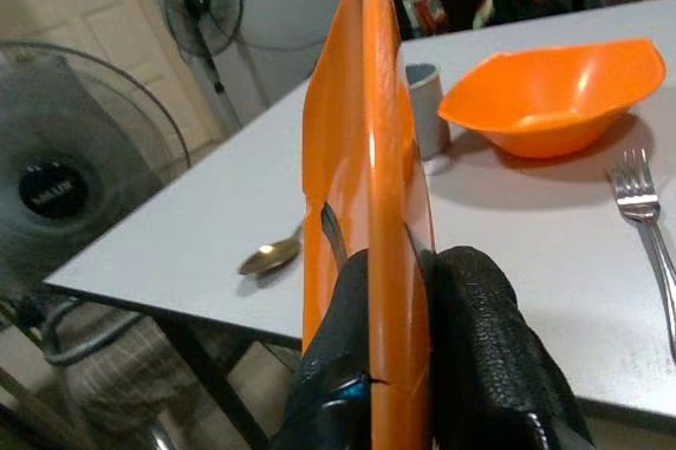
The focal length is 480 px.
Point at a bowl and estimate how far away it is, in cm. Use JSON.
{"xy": [541, 103], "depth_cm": 45.9}
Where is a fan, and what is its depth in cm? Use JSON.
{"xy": [90, 144], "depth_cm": 81.5}
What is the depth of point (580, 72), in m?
0.446
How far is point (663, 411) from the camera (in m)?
0.208
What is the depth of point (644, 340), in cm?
24.0
